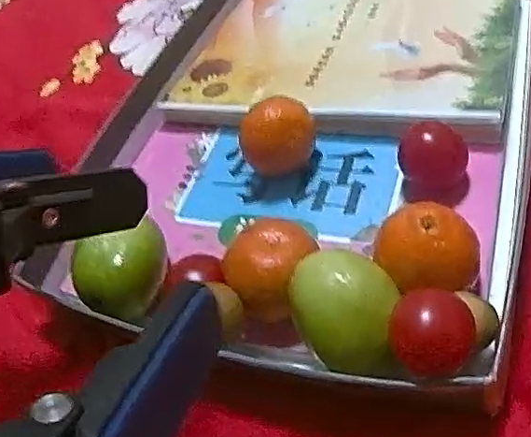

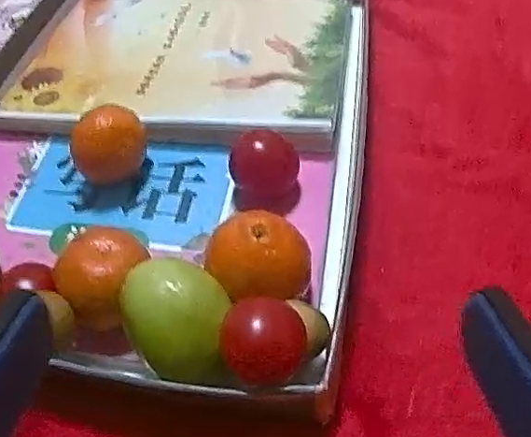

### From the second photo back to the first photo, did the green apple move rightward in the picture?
yes

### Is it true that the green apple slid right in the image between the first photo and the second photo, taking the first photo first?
no

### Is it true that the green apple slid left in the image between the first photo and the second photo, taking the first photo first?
yes

